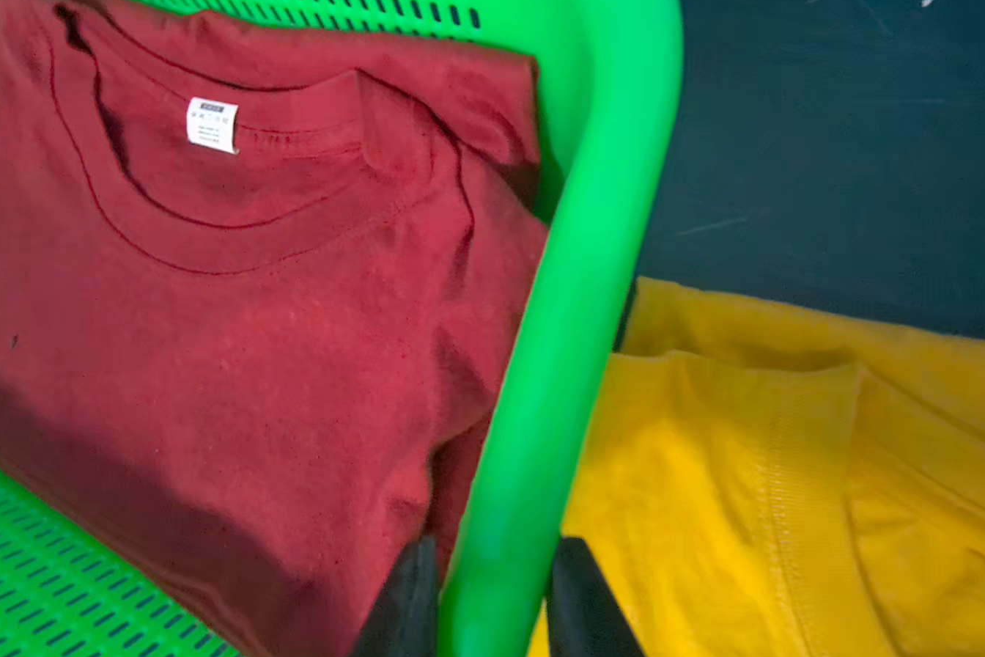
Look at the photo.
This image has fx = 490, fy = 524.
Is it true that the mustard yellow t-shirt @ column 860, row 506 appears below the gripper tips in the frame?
No.
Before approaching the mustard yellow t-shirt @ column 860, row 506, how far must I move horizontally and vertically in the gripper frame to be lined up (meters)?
It's 0.112 m right and 0.025 m down.
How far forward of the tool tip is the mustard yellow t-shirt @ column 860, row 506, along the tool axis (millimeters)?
Around 42 mm to go.
